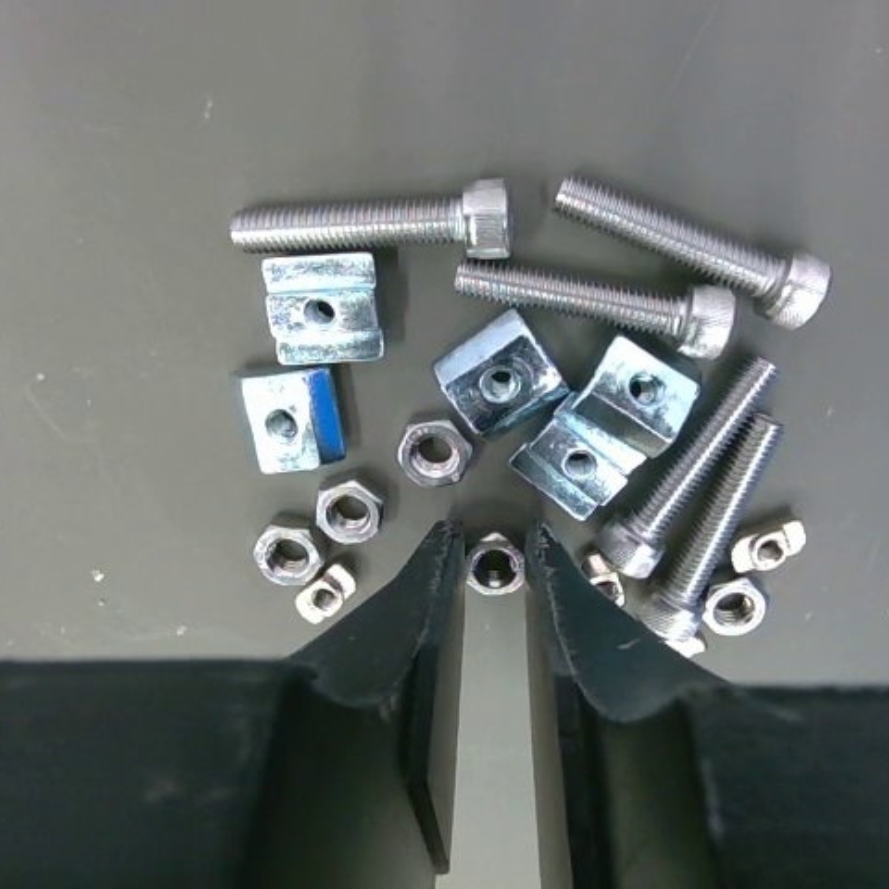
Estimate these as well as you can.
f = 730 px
[request] Is the small hex nut seen at 287,554 broader than 30mm?
[reply] nope
[request] Give the horizontal direction the small hex nut seen at 287,554 has to move in to be centred in the image.
[reply] right
